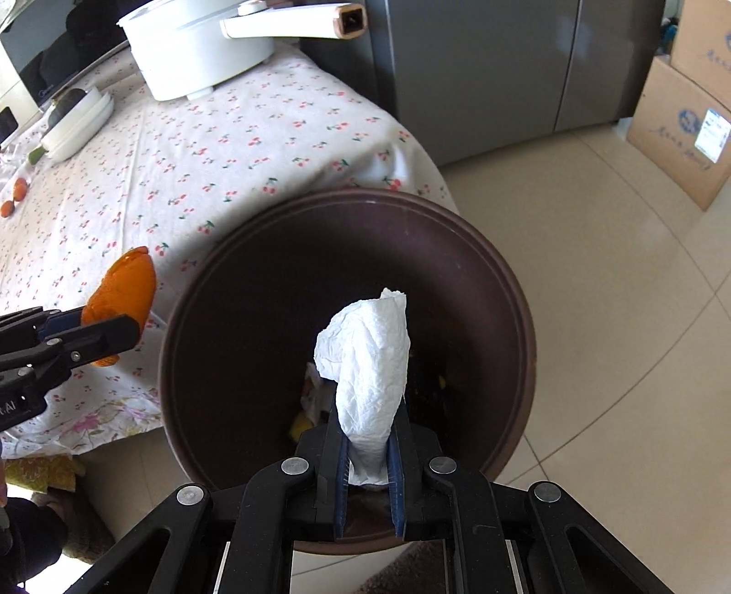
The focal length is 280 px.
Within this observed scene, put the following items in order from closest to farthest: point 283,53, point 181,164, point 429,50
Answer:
1. point 181,164
2. point 429,50
3. point 283,53

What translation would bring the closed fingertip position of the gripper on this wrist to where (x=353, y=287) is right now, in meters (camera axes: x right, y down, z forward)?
(-0.014, -0.056, 0.207)

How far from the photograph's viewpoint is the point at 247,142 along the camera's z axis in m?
0.27

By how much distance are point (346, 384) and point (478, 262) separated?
0.17 m

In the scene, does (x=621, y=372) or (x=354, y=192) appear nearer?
(x=354, y=192)

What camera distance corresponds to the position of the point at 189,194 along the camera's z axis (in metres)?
0.24

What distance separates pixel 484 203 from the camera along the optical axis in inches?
21.96

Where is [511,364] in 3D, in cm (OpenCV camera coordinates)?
(9.4, 3.8, 19.6)

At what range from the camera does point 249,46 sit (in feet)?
1.11

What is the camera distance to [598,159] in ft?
2.01

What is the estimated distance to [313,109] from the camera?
0.28 metres

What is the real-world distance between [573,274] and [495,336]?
1.185ft

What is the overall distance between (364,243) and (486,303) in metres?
0.12

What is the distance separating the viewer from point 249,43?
1.098 ft

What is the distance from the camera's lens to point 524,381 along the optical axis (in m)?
0.17

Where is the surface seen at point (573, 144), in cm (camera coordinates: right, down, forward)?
(52.7, -41.1, 63.7)

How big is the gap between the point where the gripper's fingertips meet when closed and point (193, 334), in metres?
0.17

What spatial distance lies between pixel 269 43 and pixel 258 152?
300mm

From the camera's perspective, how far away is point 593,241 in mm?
500

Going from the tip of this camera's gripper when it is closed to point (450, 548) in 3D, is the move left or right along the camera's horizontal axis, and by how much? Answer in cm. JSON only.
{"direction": "right", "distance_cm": 1.7}

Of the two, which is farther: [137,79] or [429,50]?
[137,79]

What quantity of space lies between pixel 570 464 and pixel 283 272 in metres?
0.44

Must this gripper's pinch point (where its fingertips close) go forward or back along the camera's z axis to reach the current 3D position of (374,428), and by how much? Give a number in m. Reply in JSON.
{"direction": "back", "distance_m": 0.038}

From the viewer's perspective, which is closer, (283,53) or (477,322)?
(477,322)

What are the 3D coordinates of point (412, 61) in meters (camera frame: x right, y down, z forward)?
(0.068, -0.357, 0.378)

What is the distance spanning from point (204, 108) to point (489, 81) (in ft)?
1.52

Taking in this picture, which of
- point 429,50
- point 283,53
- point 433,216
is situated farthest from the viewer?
point 283,53
